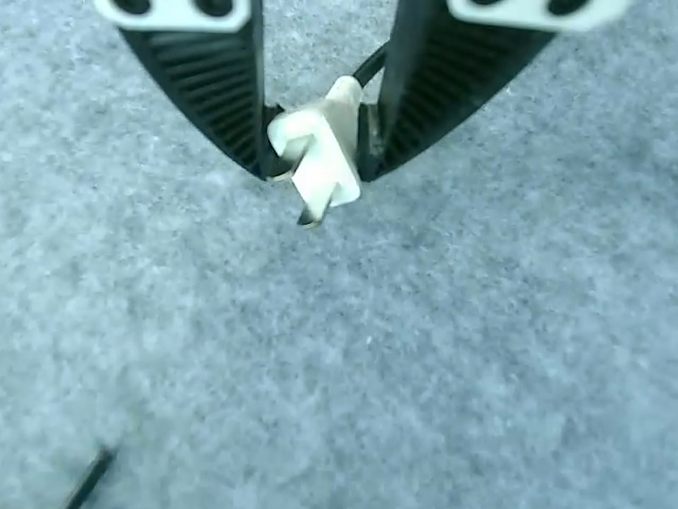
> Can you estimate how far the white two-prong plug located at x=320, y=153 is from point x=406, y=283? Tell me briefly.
Straight line: 4.1cm.
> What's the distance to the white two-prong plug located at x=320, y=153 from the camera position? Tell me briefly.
Roughly 11.1cm.
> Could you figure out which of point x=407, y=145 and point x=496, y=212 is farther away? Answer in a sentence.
Point x=496, y=212 is deeper.
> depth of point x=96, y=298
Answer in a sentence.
The depth is 12.8cm.
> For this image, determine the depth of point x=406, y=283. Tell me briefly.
Around 12.7cm.
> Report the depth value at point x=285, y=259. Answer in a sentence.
It's 13.0cm away.
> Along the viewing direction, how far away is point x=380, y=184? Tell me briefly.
Around 13.8cm.
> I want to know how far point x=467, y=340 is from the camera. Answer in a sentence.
Point x=467, y=340 sits about 12.1cm away.
